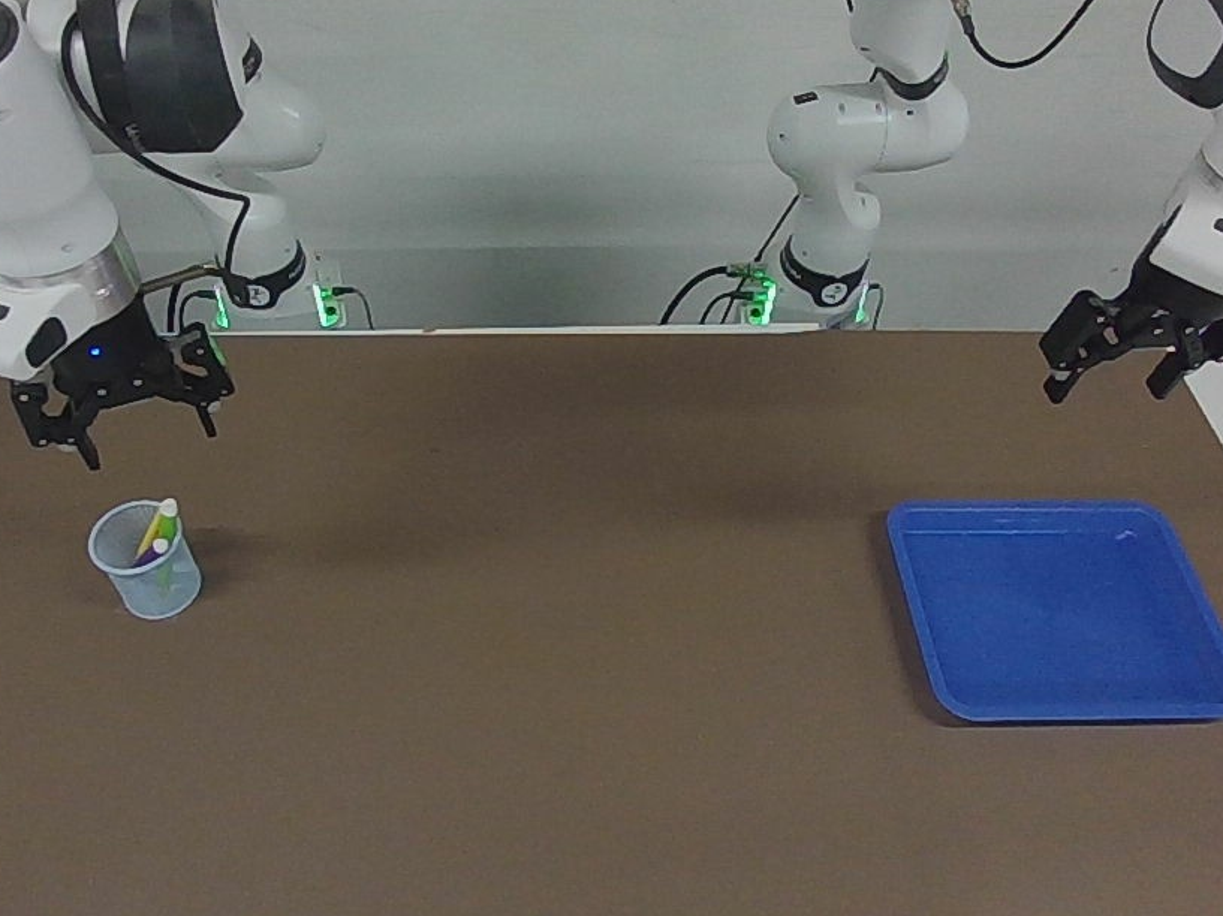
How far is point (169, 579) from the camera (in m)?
0.965
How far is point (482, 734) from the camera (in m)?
0.921
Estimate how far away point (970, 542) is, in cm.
105.4
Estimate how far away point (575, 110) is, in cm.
166.2
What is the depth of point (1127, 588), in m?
1.028
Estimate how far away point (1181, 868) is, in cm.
85.4
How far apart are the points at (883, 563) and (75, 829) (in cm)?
86.9
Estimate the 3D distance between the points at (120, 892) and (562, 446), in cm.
66.0
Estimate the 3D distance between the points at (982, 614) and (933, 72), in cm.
62.5
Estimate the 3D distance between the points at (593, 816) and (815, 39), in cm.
135.7
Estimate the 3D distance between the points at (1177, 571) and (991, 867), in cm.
42.9
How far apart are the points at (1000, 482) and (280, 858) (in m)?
0.907
